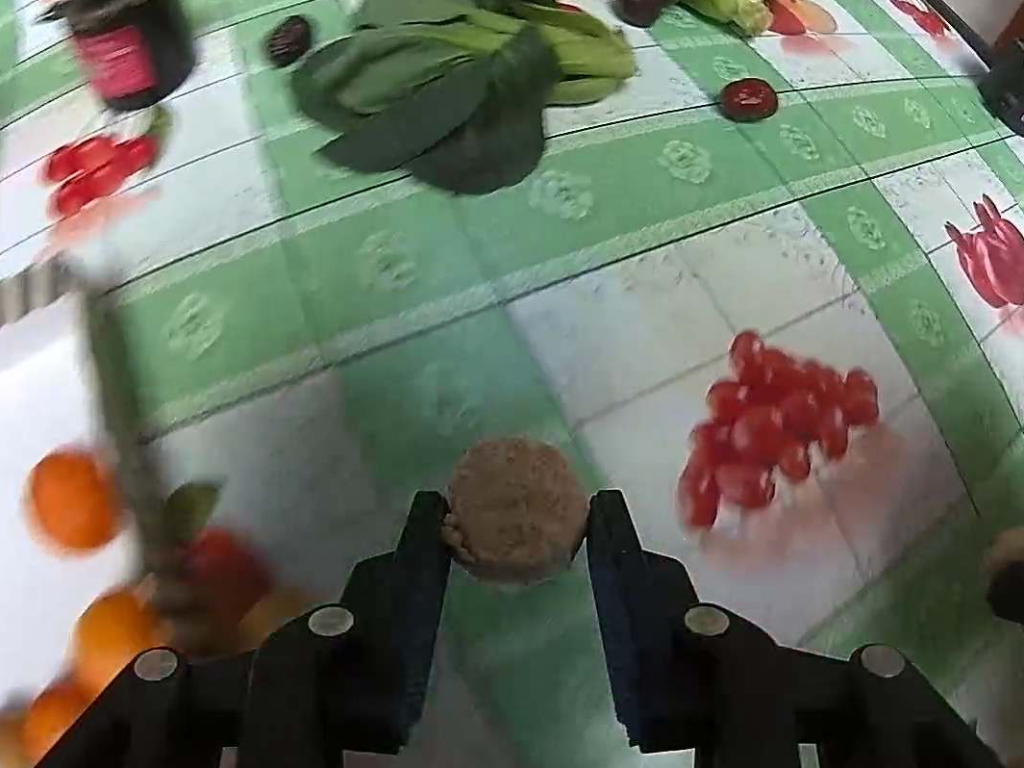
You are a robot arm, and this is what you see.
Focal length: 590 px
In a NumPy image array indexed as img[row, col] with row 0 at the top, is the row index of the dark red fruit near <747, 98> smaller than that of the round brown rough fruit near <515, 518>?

yes

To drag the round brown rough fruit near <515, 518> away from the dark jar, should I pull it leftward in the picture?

no

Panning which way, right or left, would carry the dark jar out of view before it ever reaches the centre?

right

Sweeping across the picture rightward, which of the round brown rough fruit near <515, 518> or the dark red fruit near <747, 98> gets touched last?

the dark red fruit

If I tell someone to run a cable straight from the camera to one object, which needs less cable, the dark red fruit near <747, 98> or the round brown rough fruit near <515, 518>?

the round brown rough fruit

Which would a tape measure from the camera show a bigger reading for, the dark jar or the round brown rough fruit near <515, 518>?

the dark jar

